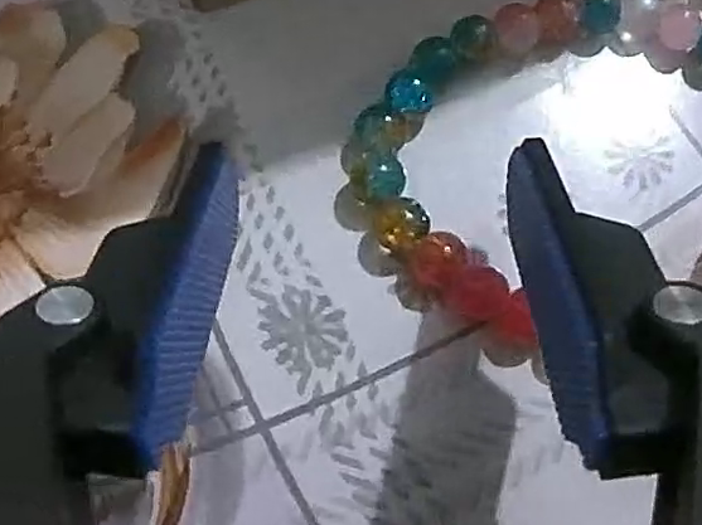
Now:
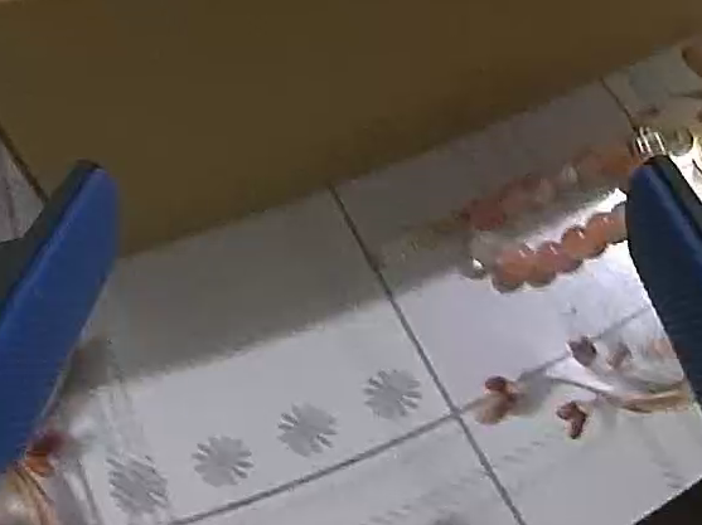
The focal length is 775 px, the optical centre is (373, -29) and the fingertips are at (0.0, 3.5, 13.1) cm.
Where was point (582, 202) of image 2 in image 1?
out of view
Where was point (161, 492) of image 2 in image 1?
[340, 332]
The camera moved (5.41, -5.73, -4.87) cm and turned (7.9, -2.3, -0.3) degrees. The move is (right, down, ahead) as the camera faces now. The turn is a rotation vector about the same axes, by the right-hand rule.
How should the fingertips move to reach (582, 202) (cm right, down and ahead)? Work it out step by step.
Same point in image 1: out of view, so can't triangulate
Depth by eye ≈ 22.7 cm
Right of the camera ≈ 6.5 cm
Down from the camera ≈ 7.2 cm
From the fingertips = (right, down, depth) - fingertips = (6.5, 7.2, 22.7) - (0.0, 3.5, 13.1) = (6.5, 3.7, 9.6) cm
Between the fingers? no
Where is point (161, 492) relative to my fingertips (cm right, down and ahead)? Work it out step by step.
Same point in image 1: (340, 332)
Lens distortion: too large to triangulate
Depth by eye ≈ 16.3 cm
Right of the camera ≈ -5.5 cm
Down from the camera ≈ 13.6 cm
From the fingertips = (right, down, depth) - fingertips = (-5.5, 13.6, 16.3) - (0.0, 3.5, 13.1) = (-5.5, 10.1, 3.2) cm
Between the fingers? no
